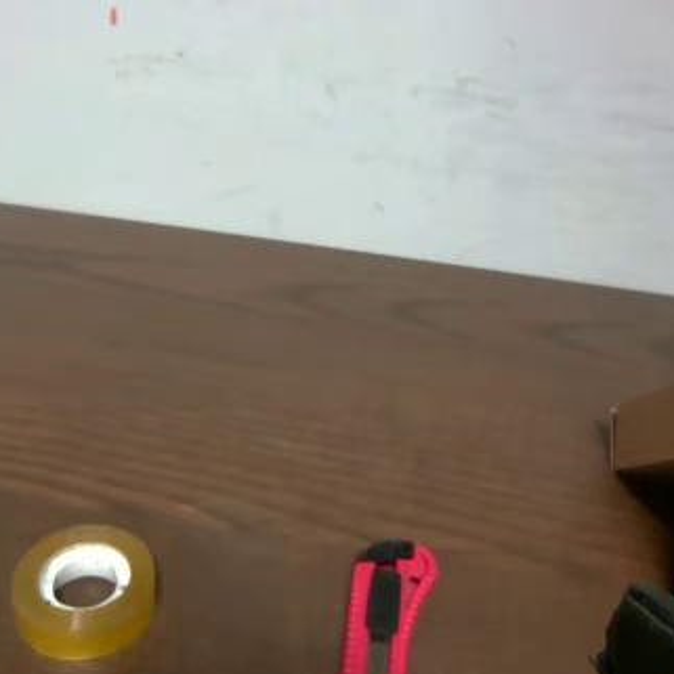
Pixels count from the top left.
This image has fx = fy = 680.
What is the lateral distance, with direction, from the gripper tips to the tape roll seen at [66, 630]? left by 8.4 cm
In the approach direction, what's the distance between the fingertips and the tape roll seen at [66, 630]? 11.9 cm
